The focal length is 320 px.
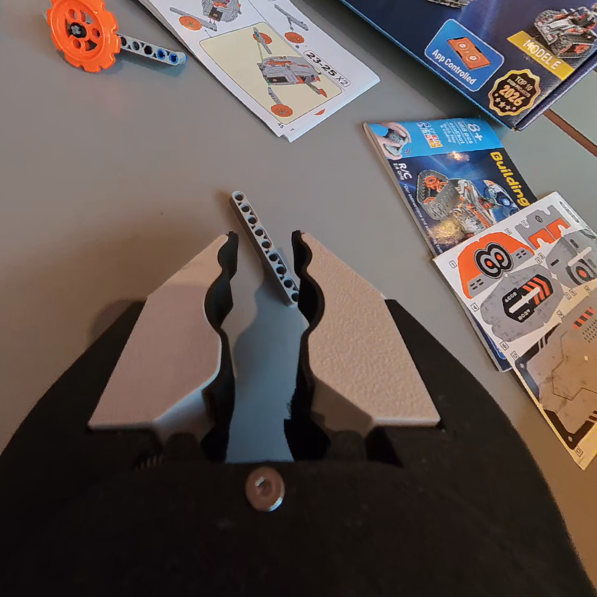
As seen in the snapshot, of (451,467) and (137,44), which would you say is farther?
(137,44)

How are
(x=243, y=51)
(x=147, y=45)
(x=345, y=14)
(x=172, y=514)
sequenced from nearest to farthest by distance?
(x=172, y=514), (x=147, y=45), (x=243, y=51), (x=345, y=14)

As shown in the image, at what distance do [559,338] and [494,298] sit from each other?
0.05 meters

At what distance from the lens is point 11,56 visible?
161 millimetres

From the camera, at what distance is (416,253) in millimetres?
213

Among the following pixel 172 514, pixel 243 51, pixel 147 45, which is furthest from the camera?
pixel 243 51

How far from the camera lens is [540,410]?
0.659 ft

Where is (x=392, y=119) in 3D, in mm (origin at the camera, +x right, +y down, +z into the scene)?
(74, -144, 252)

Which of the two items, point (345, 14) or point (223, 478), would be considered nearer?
point (223, 478)

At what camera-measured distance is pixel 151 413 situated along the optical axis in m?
0.07

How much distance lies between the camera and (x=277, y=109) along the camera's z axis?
0.21 m

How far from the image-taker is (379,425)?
0.07 metres

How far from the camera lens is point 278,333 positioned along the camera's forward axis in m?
0.17

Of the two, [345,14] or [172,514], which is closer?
[172,514]

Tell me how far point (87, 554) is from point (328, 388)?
47mm

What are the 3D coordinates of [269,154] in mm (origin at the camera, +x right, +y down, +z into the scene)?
(-19, -95, 200)

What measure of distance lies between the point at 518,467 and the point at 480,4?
30.3cm

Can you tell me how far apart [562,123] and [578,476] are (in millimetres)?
326

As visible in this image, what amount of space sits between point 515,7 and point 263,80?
18.1cm

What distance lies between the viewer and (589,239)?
0.898ft

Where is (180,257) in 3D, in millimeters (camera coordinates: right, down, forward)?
(-61, -22, 160)

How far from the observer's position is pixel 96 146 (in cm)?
16.2

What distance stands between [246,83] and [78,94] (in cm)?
10.7
